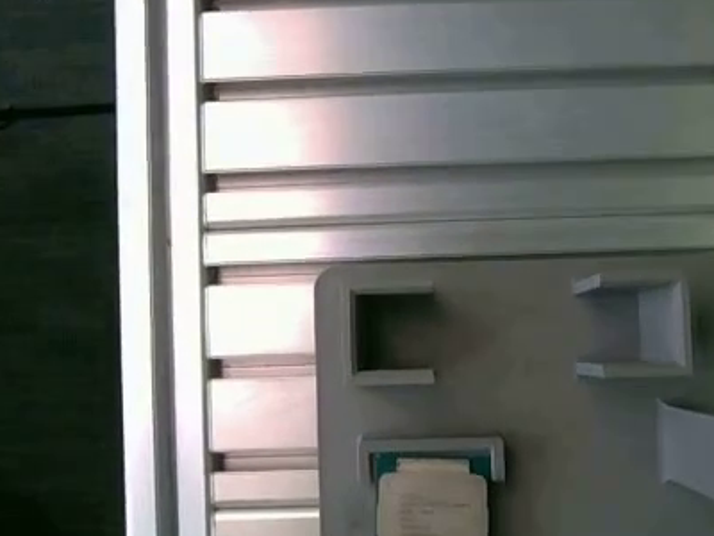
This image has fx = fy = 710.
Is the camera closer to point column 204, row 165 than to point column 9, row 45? Yes.
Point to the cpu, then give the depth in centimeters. column 431, row 520, 27.0 centimeters
